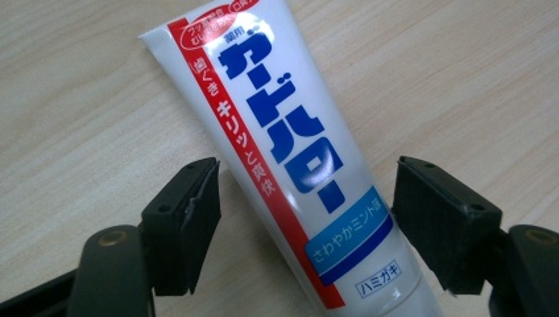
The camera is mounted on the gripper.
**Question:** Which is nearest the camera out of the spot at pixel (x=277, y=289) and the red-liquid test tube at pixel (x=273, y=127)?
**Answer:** There isn't a red-liquid test tube in this view.

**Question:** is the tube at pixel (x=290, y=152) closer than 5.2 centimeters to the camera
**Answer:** no

